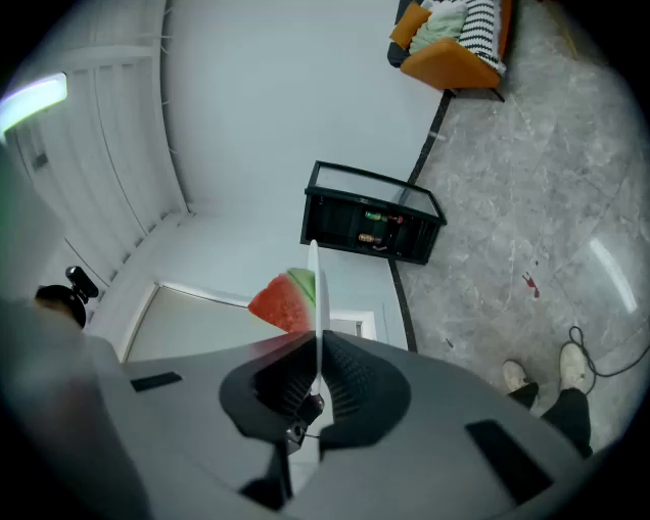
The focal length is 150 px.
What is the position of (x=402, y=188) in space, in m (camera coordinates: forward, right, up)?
(1.168, 0.660, 0.611)

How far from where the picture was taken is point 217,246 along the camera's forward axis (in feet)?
4.835

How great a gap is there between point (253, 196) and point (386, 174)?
1.481 metres

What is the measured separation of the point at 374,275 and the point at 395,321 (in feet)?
1.663

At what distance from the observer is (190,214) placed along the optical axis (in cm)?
173.9

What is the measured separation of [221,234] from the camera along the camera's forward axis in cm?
159.1

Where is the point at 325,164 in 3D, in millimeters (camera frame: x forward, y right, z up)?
(1079, 4, 734)

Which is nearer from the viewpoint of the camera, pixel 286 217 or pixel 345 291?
pixel 345 291

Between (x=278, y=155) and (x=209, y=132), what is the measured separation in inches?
30.34

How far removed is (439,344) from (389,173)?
1.595 meters

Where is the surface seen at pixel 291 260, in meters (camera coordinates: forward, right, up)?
(1.521, -0.332, 0.000)

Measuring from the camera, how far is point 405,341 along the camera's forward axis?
113.6 cm

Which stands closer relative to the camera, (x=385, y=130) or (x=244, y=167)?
(x=385, y=130)

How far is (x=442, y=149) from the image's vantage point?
3.270ft

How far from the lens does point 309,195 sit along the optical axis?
95.0cm

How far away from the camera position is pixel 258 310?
122 millimetres

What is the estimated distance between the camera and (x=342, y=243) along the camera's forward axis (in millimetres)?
1184

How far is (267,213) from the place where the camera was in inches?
70.63

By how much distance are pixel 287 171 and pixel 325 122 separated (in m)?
0.590

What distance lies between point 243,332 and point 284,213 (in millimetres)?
1364
